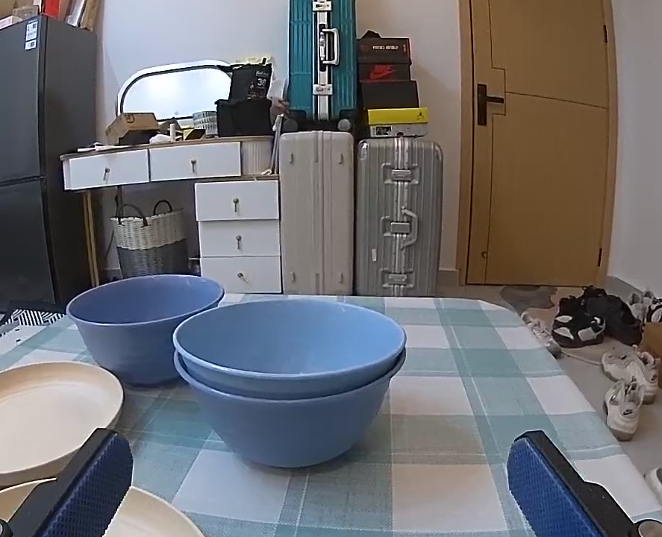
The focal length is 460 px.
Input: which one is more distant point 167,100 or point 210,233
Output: Point 167,100.
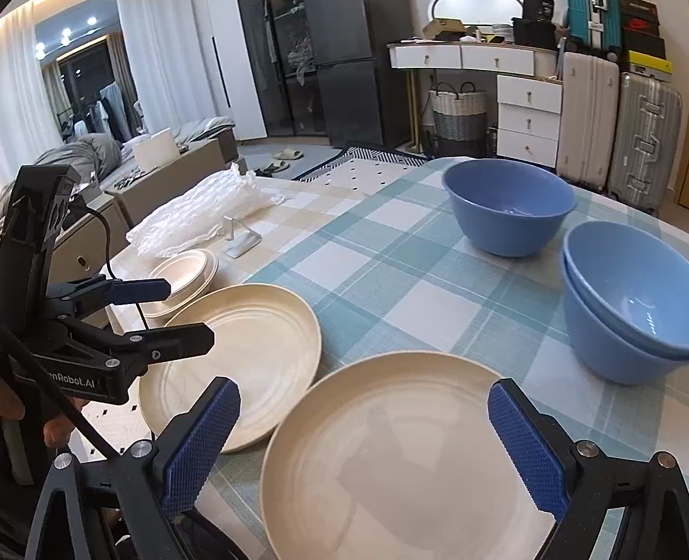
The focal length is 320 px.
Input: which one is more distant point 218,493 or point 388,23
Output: Point 388,23.
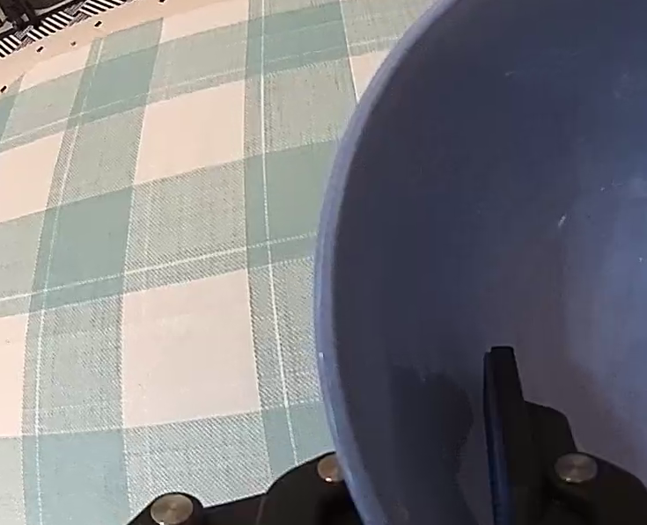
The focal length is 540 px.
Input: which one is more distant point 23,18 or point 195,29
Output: Point 23,18.
